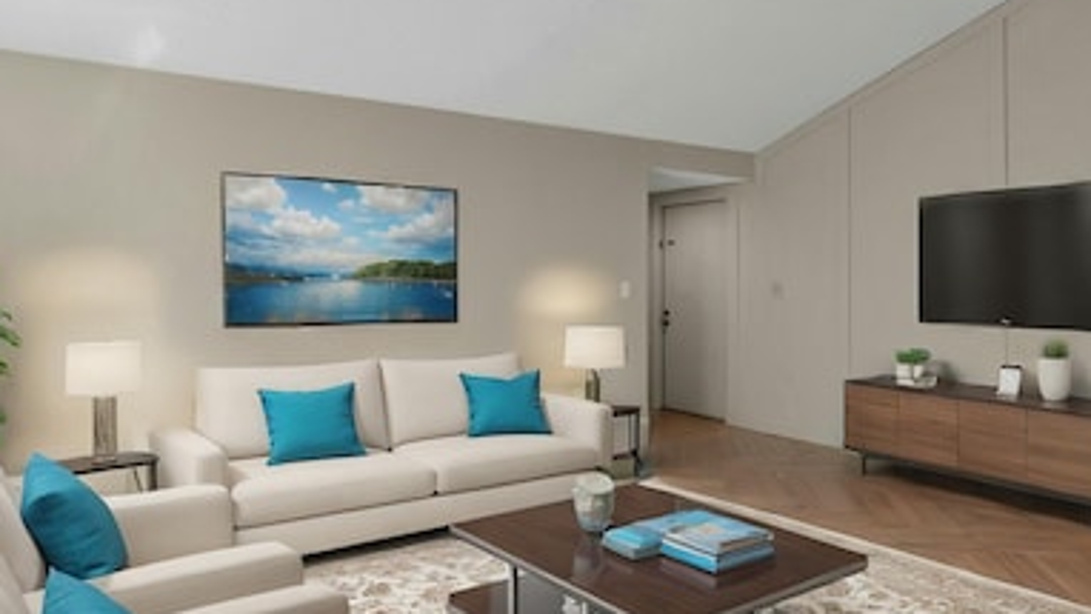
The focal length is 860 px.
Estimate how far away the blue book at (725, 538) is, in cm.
280.3
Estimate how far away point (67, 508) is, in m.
2.35
